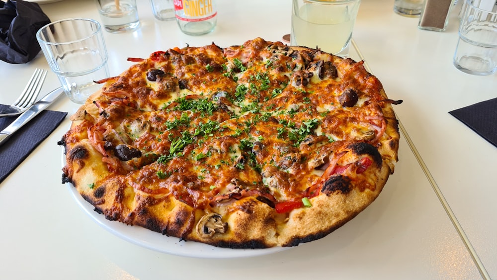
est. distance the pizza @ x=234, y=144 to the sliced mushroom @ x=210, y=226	9.8 centimetres
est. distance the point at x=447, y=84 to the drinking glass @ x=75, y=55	45.3 centimetres
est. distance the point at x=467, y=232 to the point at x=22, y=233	38.0 centimetres
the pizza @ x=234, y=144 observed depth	44.5 centimetres
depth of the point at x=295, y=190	40.3 centimetres
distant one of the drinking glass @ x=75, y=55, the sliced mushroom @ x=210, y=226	the drinking glass
